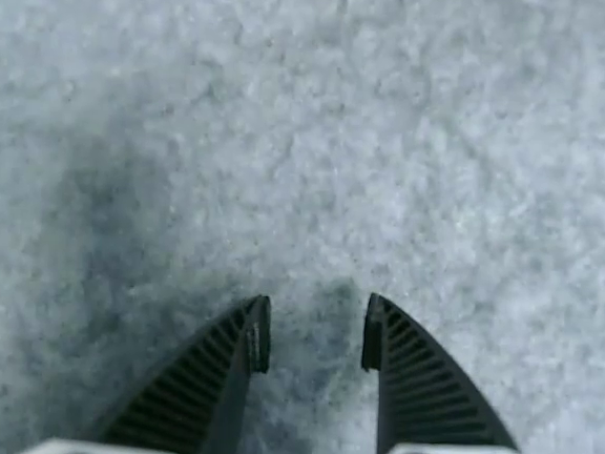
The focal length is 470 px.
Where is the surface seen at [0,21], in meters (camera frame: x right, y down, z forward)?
(-0.118, -0.080, 0.184)

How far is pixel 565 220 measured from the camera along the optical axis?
5.19 inches

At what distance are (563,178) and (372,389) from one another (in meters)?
0.08

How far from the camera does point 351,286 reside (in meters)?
0.14

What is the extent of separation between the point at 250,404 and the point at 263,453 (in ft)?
0.04

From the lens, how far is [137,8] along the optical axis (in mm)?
174

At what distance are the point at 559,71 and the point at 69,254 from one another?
6.41 inches

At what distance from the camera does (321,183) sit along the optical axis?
5.75 inches

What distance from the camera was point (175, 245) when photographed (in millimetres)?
151

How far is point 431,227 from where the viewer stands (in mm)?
138

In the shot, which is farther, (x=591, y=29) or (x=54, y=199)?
(x=54, y=199)

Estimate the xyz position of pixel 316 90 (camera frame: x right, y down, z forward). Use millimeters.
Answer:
(5, -44, 153)

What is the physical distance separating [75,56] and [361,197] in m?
0.12

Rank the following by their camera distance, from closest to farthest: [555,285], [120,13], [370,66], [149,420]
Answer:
1. [149,420]
2. [555,285]
3. [370,66]
4. [120,13]

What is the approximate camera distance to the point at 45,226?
0.16 metres

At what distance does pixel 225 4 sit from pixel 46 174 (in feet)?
0.28

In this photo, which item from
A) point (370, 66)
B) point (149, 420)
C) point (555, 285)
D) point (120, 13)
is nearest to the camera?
point (149, 420)

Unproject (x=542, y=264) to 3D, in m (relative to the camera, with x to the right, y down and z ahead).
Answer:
(0.067, 0.010, 0.131)

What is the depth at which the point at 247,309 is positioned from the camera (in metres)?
0.12

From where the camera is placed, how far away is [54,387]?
149 mm
